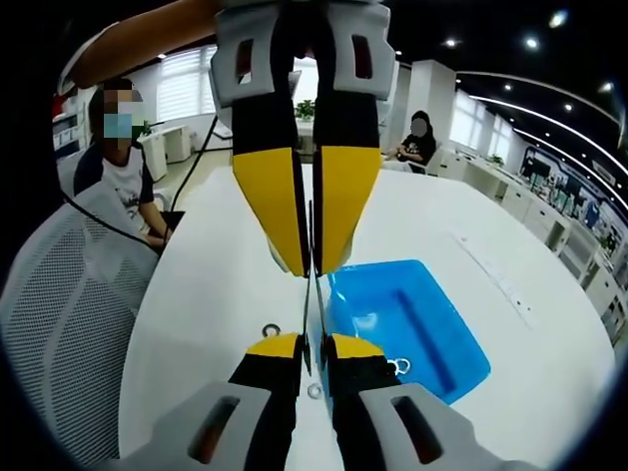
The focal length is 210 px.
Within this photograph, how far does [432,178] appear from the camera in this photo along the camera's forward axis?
2.682 feet

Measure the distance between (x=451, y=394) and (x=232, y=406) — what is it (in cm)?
19.3

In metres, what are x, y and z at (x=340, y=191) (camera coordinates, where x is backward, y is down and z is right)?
(-0.071, -0.015, 0.009)

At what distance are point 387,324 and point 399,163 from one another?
2149mm

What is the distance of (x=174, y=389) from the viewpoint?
12.5 centimetres

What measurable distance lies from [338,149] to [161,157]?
3783 mm

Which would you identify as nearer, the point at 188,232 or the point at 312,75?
the point at 188,232

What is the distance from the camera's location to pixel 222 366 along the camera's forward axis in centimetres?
16.0

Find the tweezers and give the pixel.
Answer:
(306,340)

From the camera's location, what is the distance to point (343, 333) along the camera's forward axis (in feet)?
0.594

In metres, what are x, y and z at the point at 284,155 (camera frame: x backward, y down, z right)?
(-0.067, -0.027, -0.010)

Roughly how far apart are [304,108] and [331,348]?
337.3cm

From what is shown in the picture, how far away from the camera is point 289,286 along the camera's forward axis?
0.259 m

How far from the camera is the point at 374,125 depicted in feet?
0.219

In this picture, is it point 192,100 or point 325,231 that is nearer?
point 325,231

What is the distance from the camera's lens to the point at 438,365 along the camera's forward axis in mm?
166

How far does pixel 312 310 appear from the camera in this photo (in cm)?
23.2

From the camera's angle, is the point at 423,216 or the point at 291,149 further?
the point at 423,216
